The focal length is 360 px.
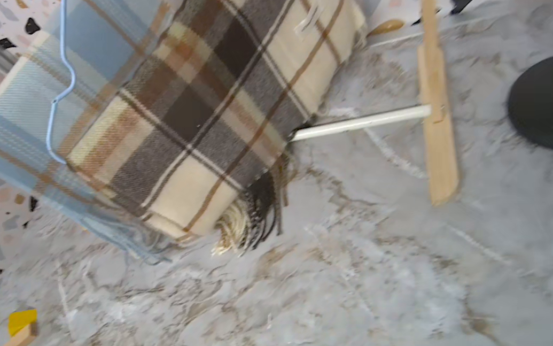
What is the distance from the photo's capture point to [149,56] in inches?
13.71

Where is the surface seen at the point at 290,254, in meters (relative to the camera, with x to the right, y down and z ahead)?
(0.017, 0.096, 0.449)

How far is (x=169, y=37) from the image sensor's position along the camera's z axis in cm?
35.1

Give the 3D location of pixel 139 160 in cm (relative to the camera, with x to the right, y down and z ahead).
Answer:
(-14.2, -1.1, 36.3)

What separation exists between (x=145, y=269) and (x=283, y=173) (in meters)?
0.256

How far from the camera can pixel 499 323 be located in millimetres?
335

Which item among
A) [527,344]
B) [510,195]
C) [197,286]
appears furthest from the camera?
[197,286]

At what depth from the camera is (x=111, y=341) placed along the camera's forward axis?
49.7 cm

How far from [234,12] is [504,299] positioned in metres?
0.367

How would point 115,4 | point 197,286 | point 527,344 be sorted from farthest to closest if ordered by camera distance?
point 197,286 → point 115,4 → point 527,344

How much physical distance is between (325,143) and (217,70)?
199mm

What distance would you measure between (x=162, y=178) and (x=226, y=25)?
16.2 centimetres

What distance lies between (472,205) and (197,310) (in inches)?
13.70

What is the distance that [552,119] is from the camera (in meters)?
0.392

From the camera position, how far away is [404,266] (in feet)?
1.281

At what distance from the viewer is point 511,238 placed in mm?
366

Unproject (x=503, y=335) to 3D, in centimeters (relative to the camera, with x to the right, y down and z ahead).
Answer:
(20.3, 13.7, 33.0)

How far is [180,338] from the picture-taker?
0.451m

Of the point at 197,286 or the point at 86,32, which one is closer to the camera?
the point at 86,32

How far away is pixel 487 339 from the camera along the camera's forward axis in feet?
1.090

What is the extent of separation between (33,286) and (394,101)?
692 mm

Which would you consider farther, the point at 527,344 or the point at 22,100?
the point at 22,100

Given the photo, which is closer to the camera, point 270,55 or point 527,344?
point 527,344
